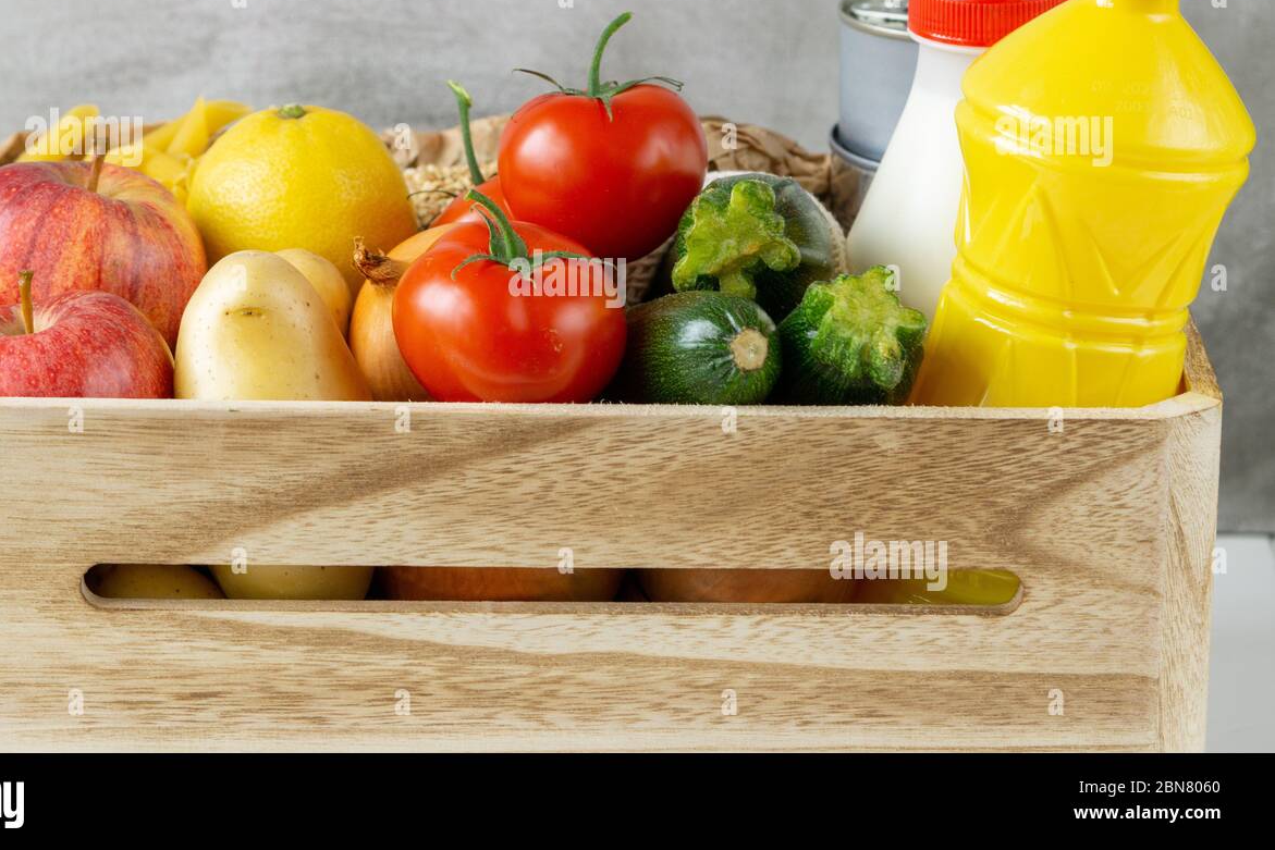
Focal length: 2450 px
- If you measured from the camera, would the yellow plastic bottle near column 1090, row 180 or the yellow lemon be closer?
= yellow plastic bottle
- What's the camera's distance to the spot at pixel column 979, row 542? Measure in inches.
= 26.8
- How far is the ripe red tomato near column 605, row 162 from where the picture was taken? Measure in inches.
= 29.5
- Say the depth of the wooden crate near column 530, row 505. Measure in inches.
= 26.7
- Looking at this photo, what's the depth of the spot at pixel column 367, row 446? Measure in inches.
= 26.5
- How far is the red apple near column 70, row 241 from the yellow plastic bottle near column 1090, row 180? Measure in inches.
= 12.2
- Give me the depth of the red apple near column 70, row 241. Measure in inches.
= 29.7
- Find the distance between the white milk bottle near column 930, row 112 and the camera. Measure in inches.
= 29.8
